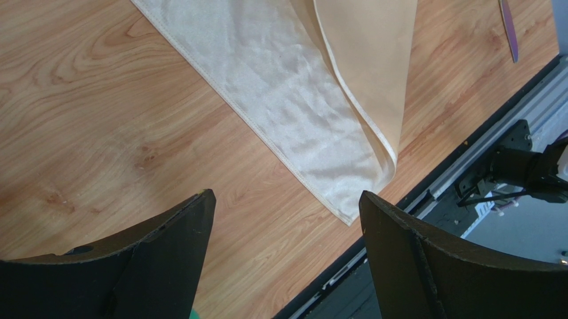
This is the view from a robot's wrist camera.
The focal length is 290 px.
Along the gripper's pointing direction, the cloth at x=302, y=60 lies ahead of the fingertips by 23 cm.
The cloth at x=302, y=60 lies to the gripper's right.
